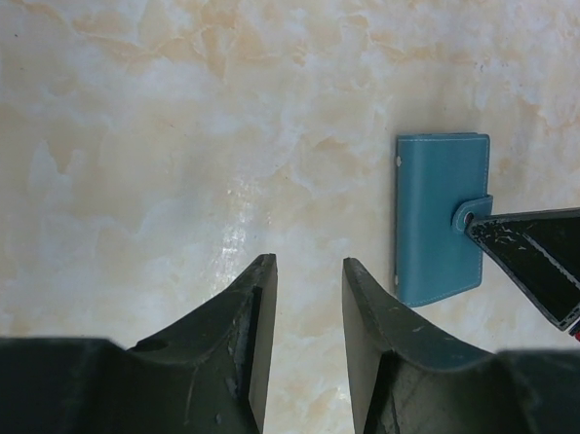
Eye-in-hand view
1. Between the spot at column 244, row 426 and the spot at column 436, row 321, which is at greater depth? Answer in JSON.
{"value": "spot at column 436, row 321"}
2. Please determine how far apart the spot at column 113, row 193 and the spot at column 65, row 3 are. (Unit: mm) Answer in JSON.
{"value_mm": 75}
3. ok so the spot at column 129, row 52 and the spot at column 454, row 125, which one is further away from the camera in this shot
Answer in JSON.
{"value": "spot at column 454, row 125"}
